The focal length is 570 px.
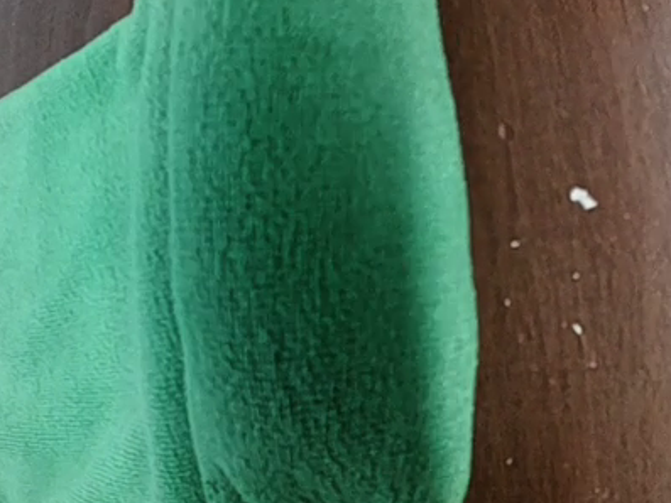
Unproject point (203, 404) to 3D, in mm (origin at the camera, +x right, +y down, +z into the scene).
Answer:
(-22, 25, 89)

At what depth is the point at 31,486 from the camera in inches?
5.65

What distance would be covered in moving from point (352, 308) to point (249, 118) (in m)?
0.033

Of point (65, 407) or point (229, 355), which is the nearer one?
point (229, 355)

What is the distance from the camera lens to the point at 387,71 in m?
0.087

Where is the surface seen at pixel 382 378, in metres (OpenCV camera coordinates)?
(0.007, 0.019, 0.084)

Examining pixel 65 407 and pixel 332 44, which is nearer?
pixel 332 44

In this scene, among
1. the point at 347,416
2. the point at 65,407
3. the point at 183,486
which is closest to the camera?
the point at 347,416

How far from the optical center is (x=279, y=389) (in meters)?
0.084

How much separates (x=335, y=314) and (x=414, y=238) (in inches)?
0.66

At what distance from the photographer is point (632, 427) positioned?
0.091 meters

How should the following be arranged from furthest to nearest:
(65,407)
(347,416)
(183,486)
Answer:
(65,407)
(183,486)
(347,416)

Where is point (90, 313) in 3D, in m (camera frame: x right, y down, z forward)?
(-0.061, 0.015, 0.131)

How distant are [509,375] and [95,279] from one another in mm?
97

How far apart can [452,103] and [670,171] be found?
4.1cm

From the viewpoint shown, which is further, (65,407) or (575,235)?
(65,407)

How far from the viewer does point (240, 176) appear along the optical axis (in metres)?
0.086

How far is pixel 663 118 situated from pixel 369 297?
62 mm

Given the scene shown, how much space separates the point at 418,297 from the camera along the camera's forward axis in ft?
0.282

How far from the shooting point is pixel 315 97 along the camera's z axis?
0.281 ft

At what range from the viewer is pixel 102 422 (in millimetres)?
129

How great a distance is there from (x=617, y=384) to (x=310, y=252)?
0.197ft

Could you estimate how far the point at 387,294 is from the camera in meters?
0.085
